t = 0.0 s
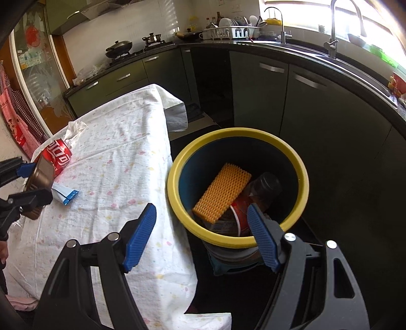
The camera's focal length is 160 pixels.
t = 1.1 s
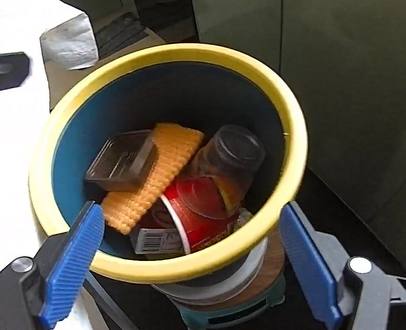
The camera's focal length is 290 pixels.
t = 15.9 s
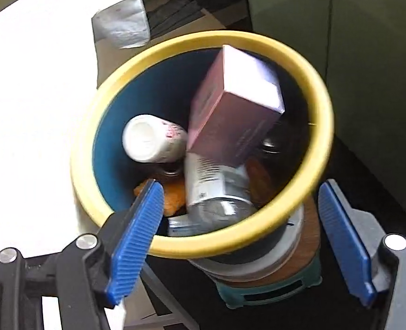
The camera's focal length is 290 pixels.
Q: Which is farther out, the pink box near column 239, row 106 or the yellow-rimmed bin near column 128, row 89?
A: yellow-rimmed bin
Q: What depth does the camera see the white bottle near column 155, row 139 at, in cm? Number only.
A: 27.5
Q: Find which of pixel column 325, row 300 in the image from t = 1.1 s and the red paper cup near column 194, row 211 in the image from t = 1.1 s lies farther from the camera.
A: red paper cup near column 194, row 211 in the image from t = 1.1 s
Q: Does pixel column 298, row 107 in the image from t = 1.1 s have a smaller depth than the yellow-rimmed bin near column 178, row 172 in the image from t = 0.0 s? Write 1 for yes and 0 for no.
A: 1
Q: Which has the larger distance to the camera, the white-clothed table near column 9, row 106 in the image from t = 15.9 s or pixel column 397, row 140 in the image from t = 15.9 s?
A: pixel column 397, row 140 in the image from t = 15.9 s
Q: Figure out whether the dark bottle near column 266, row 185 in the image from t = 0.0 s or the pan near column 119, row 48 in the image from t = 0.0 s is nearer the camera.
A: dark bottle
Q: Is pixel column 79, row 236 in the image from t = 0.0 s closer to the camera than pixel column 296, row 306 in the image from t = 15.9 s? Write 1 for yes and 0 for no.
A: 1
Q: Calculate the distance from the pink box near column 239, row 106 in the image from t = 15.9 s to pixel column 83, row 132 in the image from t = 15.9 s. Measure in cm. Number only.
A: 15.0
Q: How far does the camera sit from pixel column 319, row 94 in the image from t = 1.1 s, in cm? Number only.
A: 60.5
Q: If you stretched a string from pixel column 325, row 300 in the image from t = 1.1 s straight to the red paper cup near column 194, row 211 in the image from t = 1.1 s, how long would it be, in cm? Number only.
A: 23.6
